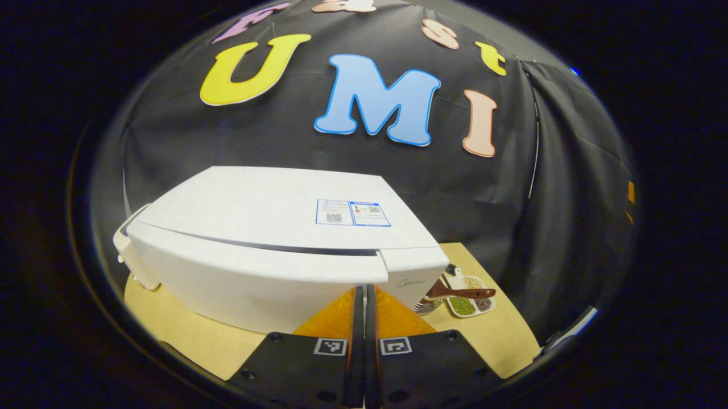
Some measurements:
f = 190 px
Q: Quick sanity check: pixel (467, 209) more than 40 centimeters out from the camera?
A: Yes
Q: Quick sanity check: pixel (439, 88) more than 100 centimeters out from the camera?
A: No
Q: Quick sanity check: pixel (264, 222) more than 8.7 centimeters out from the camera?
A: Yes
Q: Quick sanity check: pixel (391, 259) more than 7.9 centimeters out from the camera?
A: Yes
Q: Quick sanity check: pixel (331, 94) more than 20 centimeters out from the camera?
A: Yes
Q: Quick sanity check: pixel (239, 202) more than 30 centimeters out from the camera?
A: No
